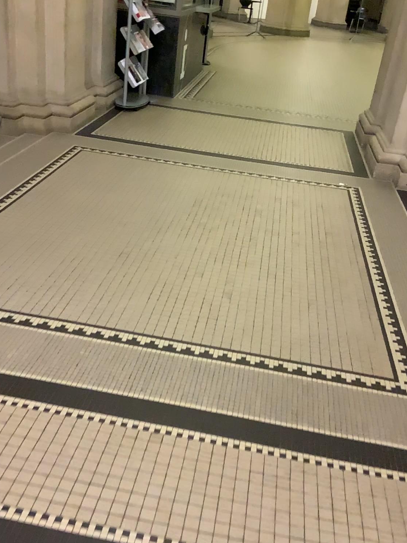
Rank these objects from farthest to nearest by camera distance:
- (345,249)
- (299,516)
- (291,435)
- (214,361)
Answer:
(345,249) → (214,361) → (291,435) → (299,516)

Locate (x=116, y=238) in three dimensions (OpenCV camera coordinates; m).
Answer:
(-0.51, -0.19, 3.39)

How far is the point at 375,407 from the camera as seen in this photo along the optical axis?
2.28m

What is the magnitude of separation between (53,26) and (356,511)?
4502 mm

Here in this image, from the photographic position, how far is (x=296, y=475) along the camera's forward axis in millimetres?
1919

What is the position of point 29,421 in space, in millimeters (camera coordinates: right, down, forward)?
(-600, 517, 1992)

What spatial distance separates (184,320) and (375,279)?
1242 millimetres

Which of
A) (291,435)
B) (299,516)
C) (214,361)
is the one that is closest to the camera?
(299,516)

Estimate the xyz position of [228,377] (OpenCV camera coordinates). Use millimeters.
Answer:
(102, 433, 2357)

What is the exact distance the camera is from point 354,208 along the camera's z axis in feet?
14.3

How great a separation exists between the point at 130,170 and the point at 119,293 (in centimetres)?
191

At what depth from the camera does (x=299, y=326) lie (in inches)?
109

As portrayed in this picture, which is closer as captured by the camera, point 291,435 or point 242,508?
point 242,508

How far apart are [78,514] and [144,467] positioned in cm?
27

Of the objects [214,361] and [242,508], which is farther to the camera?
[214,361]

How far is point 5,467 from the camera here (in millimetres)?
1807

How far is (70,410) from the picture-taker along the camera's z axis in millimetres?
2068

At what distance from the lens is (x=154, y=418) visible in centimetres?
209

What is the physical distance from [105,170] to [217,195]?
0.91 metres

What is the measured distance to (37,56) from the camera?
4.92 m

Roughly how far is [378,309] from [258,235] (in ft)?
3.18

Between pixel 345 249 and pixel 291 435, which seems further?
pixel 345 249

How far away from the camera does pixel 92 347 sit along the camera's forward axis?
2422 millimetres
